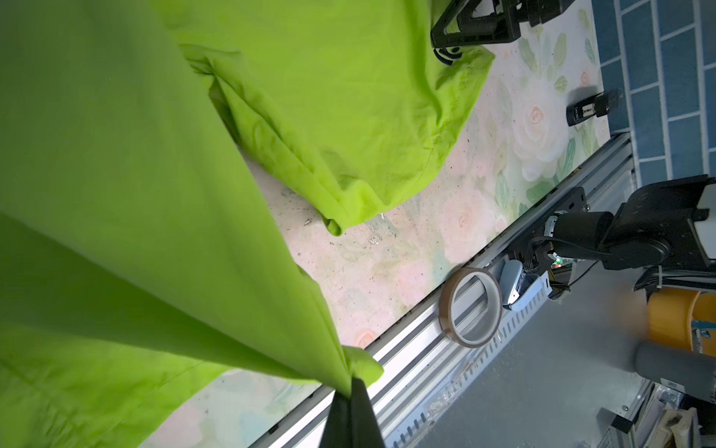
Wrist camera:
What's the range from the camera to the point at column 621, row 56? A rough figure will do. Reply in plain English.
I'd estimate 19 in.
What's the range from the camera to the point at column 245, row 396? A rough figure will do. Reply in plain English.
I'd estimate 8 in.
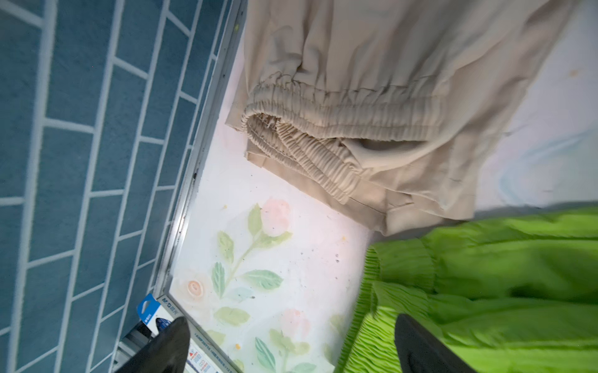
What's the range from the camera to the point at column 149, row 290? A rough figure will do. Reply in plain English.
I'd estimate 15 in.
What's the range from the camera to the point at column 277, row 341? A rough figure will do. Reply in plain English.
I'd estimate 11 in.
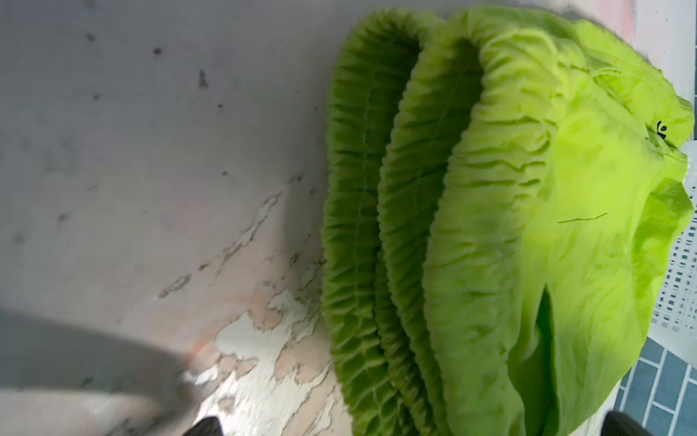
What's the range from the camera to the point at column 110, row 10? A rough figure will do. Reply in plain English.
I'd estimate 3 in.
What's the range from the camera to the point at column 543, row 115? A rough figure will do. Reply in plain English.
I'd estimate 3 in.
